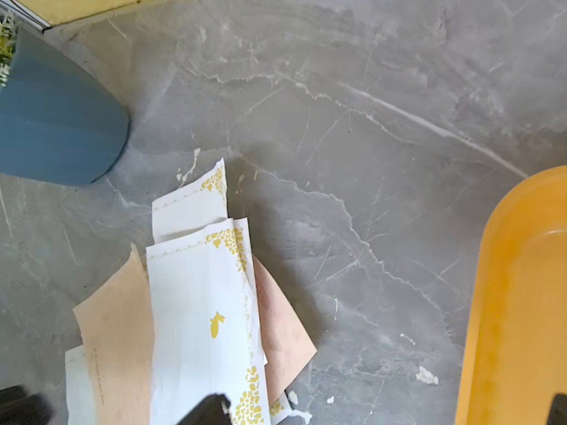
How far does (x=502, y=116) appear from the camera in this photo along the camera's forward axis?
26.3cm

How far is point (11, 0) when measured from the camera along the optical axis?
662 mm

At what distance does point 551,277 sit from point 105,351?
0.389m

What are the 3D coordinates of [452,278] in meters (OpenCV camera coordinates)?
(0.121, 0.044, 0.250)

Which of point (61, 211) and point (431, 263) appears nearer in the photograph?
point (431, 263)

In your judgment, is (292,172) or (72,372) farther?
(72,372)

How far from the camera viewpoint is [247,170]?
384 millimetres

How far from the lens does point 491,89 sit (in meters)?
0.273

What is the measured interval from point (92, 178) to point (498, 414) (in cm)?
45.7

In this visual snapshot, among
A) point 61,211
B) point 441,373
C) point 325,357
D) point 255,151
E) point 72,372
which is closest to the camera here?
point 441,373

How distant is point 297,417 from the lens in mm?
285

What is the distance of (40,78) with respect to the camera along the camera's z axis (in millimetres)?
396

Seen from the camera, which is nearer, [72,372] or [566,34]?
[566,34]

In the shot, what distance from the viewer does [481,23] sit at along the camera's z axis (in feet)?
0.971

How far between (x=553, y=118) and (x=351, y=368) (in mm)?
228

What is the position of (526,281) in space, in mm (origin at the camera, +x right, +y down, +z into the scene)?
(158, 43, 217)

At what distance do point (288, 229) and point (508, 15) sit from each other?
0.257 m

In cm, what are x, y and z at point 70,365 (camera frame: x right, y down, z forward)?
(-19.0, 13.4, 42.3)

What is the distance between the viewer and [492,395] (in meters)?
0.207

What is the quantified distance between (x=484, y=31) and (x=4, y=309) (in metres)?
0.564

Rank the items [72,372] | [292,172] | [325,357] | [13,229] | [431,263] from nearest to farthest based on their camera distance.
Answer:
1. [431,263]
2. [325,357]
3. [292,172]
4. [72,372]
5. [13,229]

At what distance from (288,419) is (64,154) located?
328 millimetres

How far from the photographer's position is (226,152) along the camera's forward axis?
405 millimetres
